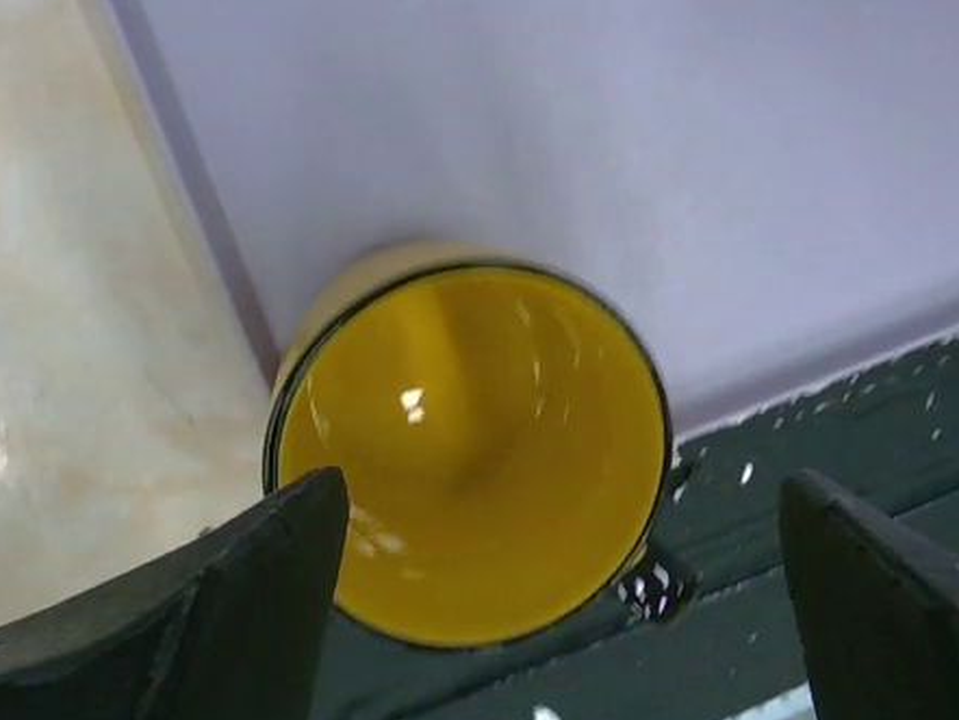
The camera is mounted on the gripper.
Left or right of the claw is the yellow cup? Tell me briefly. Hmm, left.
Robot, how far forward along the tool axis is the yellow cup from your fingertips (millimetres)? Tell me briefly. Looks like 80 mm.
